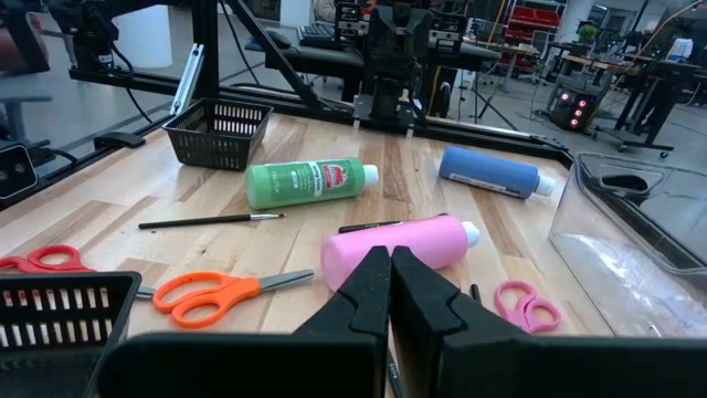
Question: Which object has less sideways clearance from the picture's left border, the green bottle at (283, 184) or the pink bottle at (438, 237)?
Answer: the green bottle

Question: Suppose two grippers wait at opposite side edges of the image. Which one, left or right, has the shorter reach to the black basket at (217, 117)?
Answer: left

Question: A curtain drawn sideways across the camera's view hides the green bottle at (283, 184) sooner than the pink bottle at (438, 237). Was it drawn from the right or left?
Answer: left

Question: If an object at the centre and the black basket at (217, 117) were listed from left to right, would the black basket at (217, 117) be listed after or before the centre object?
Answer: before

